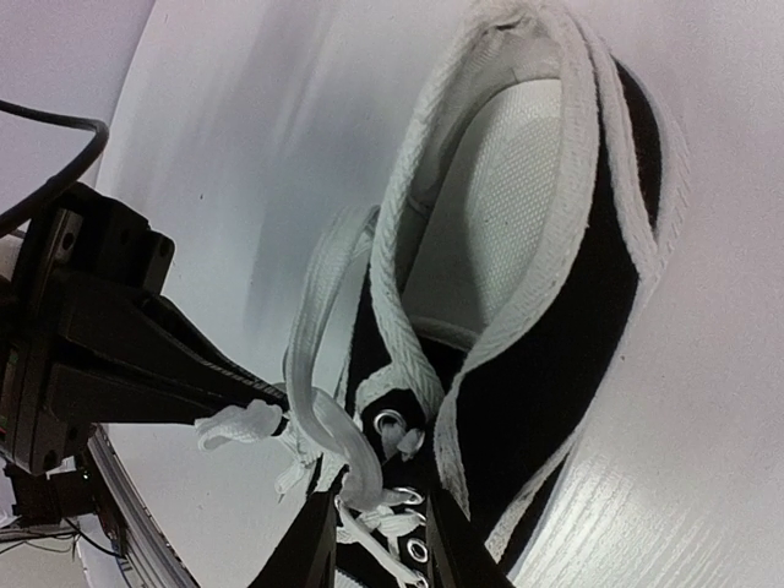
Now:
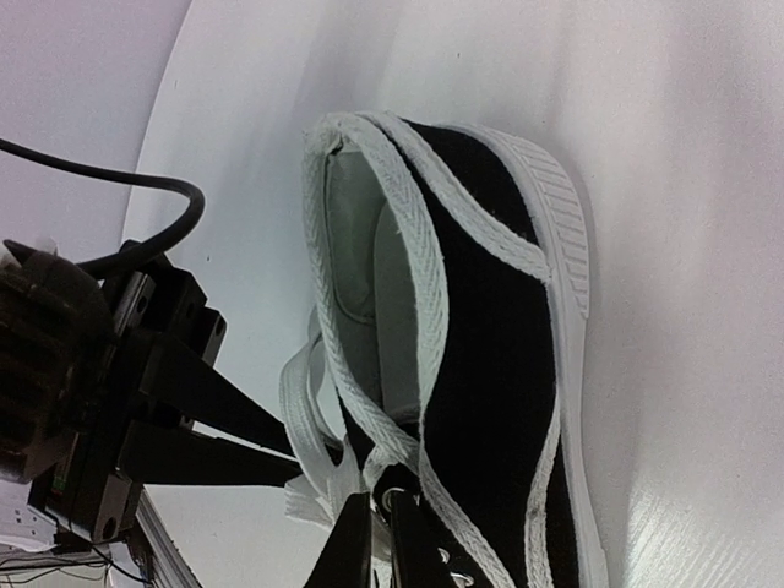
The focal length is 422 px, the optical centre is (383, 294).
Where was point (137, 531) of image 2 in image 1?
[107, 498]
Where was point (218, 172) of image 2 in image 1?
[217, 102]
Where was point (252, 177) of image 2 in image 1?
[262, 104]
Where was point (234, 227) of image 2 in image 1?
[236, 160]
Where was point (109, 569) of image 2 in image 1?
[77, 540]
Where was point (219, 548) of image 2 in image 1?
[205, 522]
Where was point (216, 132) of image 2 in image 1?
[216, 62]
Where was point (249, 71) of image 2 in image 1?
out of view
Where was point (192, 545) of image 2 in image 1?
[172, 518]
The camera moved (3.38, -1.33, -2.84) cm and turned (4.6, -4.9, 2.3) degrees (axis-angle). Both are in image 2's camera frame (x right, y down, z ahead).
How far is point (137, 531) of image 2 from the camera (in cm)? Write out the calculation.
Match in image 1: (107, 498)
Lens distortion: too large to triangulate
Estimated depth ≈ 44.1 cm
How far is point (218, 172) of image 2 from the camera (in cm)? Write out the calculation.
Match in image 1: (217, 102)
Lens distortion: too large to triangulate
Estimated depth ≈ 32.9 cm
